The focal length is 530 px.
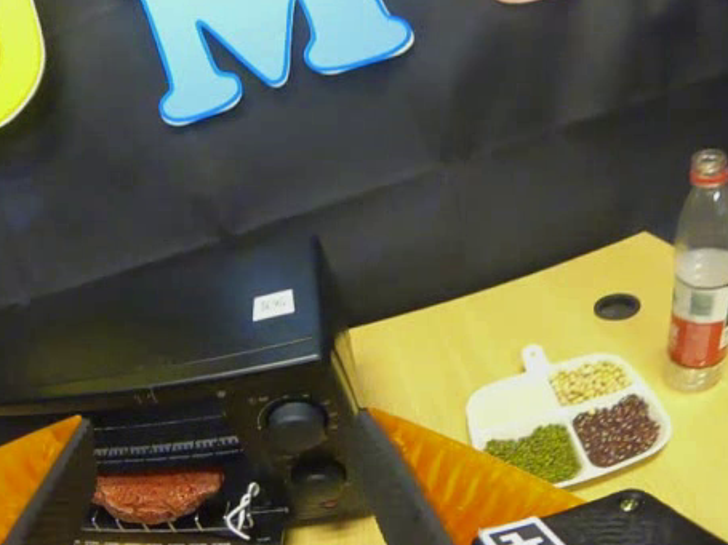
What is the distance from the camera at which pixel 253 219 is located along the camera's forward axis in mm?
605

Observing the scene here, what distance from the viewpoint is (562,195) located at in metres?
0.64

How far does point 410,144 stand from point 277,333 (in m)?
0.36

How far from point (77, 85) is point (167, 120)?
131 millimetres

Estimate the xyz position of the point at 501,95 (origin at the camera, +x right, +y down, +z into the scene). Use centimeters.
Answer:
(18.0, -23.3, 58.4)

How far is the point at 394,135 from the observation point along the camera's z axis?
0.59 metres

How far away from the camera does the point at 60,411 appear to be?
0.29 meters

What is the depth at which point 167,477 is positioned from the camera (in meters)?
0.34

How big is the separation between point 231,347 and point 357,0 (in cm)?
46.6

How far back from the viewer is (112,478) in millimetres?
342

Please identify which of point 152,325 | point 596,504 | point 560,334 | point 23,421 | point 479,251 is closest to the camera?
point 596,504

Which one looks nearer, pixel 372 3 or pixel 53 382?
pixel 53 382

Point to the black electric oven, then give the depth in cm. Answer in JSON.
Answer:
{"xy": [164, 342], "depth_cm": 34.3}

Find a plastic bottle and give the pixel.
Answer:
(703, 269)

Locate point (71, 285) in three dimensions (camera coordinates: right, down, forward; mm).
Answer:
(-387, 29, 611)

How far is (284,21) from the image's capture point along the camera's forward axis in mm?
523

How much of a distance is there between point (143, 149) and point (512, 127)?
0.46 m

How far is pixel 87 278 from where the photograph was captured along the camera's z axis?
611mm

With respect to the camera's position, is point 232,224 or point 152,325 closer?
point 152,325
